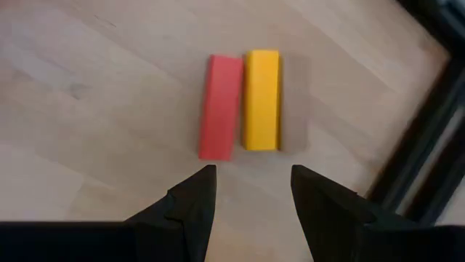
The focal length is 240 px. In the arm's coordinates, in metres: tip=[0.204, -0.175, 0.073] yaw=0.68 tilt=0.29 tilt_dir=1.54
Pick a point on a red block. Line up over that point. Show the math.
Red block: at (221, 107)
Spot straight below the gripper: (228, 142)
Offset right in the picture ≈ -0.006 m
Offset up in the picture ≈ 0.026 m
Picture right, in the arm's axes = (cos(yaw), sin(yaw)) = (cos(0.68), sin(0.68)) = (0.778, 0.629)
Picture up, in the arm's axes = (-sin(yaw), cos(yaw)) = (-0.629, 0.778)
Move = offset right * picture right + offset up * picture up = -0.006 * (0.778, 0.629) + 0.026 * (-0.629, 0.778) = (-0.021, 0.016) m
New position = tip + move = (0.204, -0.175) + (-0.021, 0.016) = (0.183, -0.159) m
Length of the move = sqrt((-0.021)^2 + 0.016^2) = 0.026 m
Lined up to begin with (within 0.02 m)? 0.026 >= 0.02, so no
